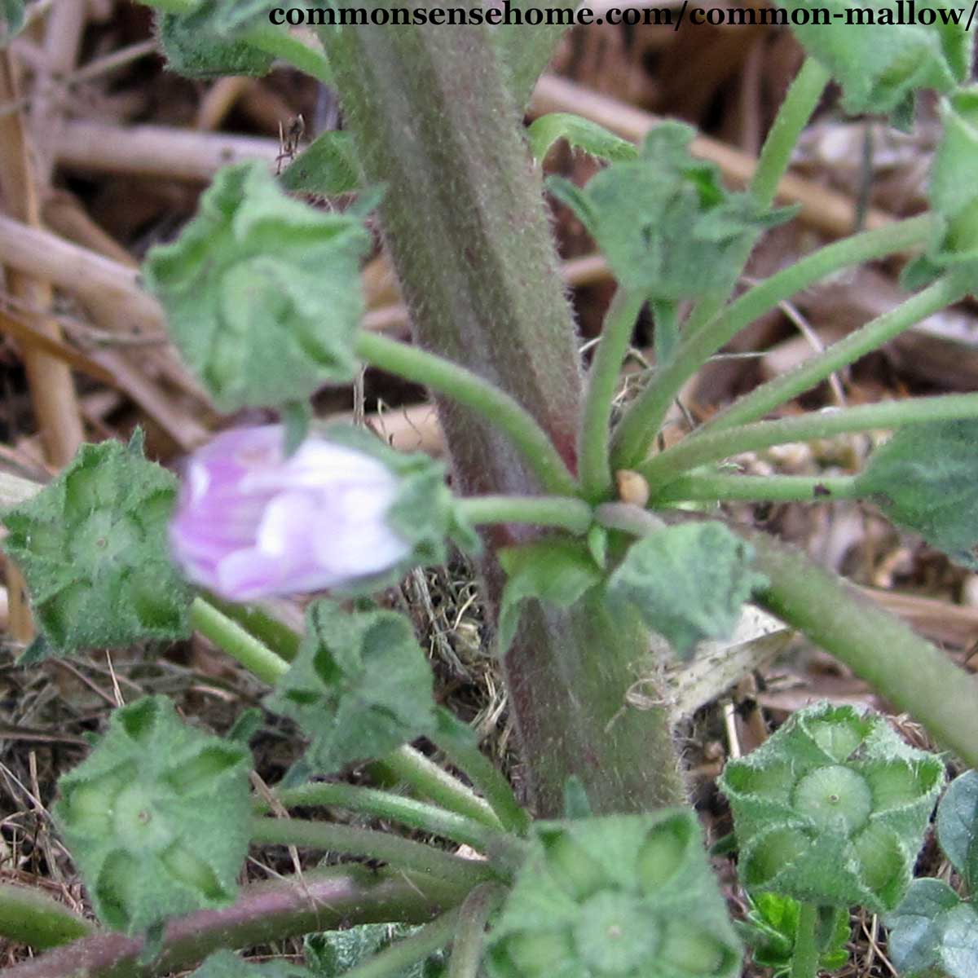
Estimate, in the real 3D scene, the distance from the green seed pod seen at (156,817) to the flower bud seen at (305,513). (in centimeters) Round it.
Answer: 2 centimeters
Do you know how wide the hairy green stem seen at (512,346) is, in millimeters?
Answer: 6 millimeters
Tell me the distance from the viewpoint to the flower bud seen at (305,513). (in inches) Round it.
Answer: 3 inches
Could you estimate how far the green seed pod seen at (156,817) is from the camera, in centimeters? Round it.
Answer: 10 centimeters
